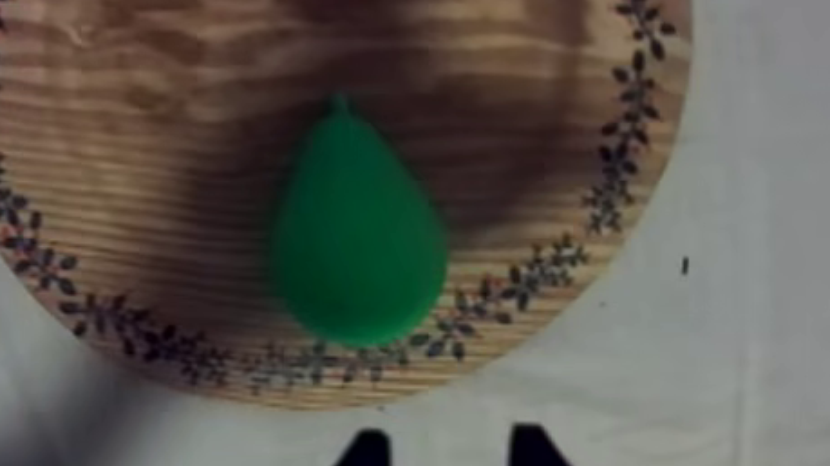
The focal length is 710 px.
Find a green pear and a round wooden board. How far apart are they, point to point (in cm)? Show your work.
Green pear: pixel (355, 248), depth ≈ 21.8 cm
Round wooden board: pixel (29, 257), depth ≈ 23.7 cm
Offset across the image ≈ 13.9 cm
Depth offset = 23.7 − 21.8 = 1.9 cm
Total distance = √(offset across the image² + depth offset²) = √(13.9² + 1.9²) = 14.0 cm
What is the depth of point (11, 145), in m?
0.225
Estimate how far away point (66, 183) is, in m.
0.236
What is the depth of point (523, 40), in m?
0.260
